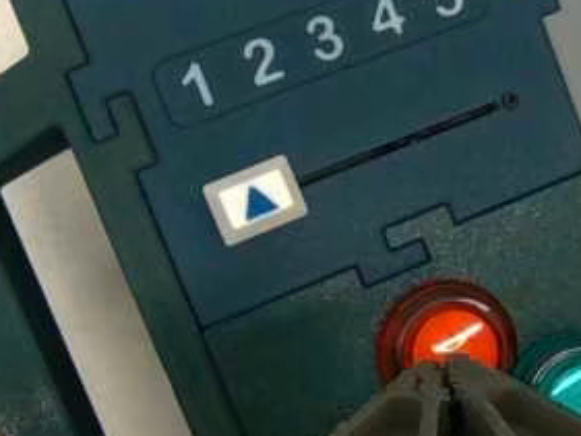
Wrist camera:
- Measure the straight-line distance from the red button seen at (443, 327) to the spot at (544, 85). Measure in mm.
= 63
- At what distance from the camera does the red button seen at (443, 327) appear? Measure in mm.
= 197
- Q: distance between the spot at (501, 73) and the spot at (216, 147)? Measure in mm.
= 68
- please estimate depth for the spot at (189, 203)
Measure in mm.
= 200
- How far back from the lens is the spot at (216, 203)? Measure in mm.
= 192
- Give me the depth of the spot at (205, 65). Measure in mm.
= 201
